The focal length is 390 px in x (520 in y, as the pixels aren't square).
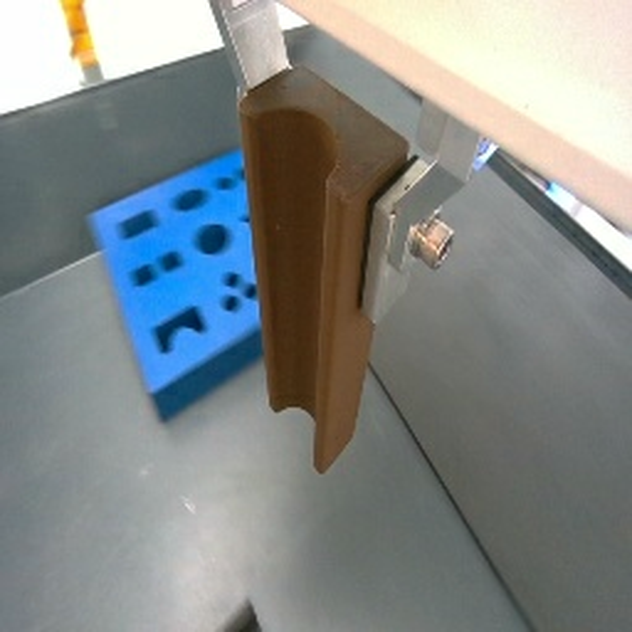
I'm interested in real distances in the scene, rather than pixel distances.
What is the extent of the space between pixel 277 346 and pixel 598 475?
303 millimetres

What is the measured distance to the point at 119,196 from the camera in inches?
20.65

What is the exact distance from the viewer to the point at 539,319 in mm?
355

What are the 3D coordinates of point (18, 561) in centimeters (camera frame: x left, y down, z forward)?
(26.7, 17.0, 35.1)

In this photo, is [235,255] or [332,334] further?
[235,255]

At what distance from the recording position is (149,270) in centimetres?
46.4

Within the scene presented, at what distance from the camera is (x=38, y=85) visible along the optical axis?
0.444 metres

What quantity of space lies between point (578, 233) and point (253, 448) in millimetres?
361

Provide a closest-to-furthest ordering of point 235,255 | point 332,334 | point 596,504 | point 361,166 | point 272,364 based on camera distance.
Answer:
point 361,166 → point 332,334 → point 272,364 → point 596,504 → point 235,255

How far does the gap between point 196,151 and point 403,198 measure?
1.698 ft

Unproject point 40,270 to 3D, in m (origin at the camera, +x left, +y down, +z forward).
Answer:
(0.352, -0.045, 0.502)

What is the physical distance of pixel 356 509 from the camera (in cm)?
38.9

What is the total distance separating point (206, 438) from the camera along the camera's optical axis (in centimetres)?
41.5

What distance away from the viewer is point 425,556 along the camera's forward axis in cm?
37.1

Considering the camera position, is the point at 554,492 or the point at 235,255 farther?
the point at 235,255

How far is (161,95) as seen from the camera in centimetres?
50.0

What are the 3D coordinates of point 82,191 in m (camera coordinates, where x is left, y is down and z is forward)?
(0.292, -0.121, 0.494)

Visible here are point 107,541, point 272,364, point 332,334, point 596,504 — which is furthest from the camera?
point 107,541

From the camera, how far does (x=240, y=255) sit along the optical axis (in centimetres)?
47.4

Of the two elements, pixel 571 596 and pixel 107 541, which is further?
pixel 107 541

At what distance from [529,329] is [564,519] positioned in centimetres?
12.7

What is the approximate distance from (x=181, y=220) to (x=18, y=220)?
0.631ft

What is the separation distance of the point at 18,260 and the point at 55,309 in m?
0.066
